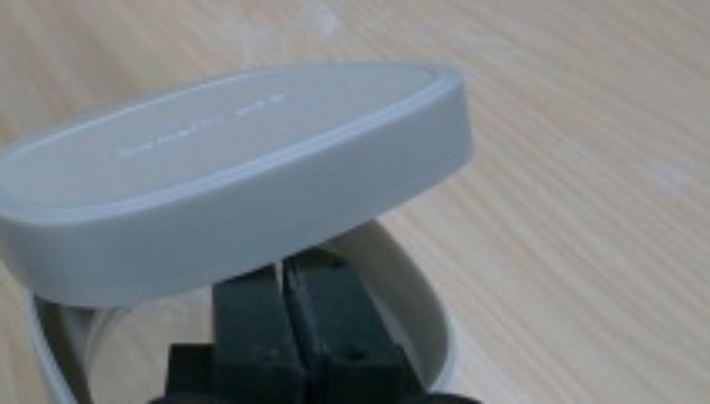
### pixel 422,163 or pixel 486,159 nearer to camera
pixel 422,163

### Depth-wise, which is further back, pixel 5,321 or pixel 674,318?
pixel 674,318

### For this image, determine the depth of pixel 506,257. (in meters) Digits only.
0.296

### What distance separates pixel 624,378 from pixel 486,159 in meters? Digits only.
0.107

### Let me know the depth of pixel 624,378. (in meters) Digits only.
0.269

